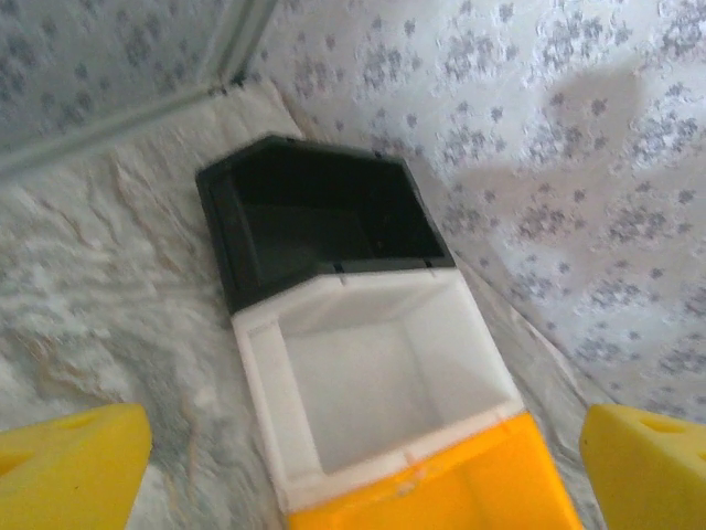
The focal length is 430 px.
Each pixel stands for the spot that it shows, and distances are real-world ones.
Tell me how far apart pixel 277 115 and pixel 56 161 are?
225 mm

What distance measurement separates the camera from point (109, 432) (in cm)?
8.1

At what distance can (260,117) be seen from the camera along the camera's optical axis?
448 millimetres

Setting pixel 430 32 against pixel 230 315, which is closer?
pixel 230 315

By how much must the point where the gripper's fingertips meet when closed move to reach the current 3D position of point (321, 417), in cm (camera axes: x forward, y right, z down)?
(22.0, -2.8, 7.5)

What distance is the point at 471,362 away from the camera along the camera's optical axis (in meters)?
0.343

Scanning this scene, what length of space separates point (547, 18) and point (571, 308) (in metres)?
0.307

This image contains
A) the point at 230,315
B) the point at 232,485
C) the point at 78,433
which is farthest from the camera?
the point at 230,315

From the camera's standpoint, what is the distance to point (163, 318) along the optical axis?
28.6 centimetres

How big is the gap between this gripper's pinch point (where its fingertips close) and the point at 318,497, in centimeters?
17.1

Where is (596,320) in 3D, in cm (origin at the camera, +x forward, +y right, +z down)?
(49.7, 27.5, 6.4)

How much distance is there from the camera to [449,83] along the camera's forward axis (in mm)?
421

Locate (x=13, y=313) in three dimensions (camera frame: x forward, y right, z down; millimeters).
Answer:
(241, -194, 27)

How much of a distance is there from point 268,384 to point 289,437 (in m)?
0.034

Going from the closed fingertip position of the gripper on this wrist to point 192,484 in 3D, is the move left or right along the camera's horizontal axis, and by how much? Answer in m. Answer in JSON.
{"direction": "left", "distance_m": 0.097}

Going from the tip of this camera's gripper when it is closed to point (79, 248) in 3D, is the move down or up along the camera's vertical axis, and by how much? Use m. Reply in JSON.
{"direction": "up", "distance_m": 0.046}

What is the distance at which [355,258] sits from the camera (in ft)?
1.373

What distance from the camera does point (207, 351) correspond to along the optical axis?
0.958 ft

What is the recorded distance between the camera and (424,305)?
37.9 centimetres

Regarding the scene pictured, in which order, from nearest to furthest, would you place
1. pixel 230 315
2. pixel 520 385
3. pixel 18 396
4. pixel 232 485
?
pixel 18 396, pixel 232 485, pixel 230 315, pixel 520 385

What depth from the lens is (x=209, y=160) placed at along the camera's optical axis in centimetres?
38.0

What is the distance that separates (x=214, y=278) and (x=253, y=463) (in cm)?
13.2

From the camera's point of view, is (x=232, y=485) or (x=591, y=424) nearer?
(x=591, y=424)

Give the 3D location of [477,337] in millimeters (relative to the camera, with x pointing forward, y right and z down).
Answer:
(338, 93, 56)

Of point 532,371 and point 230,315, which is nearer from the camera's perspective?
point 230,315

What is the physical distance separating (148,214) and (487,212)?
33.9 centimetres

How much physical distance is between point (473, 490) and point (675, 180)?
0.325 meters
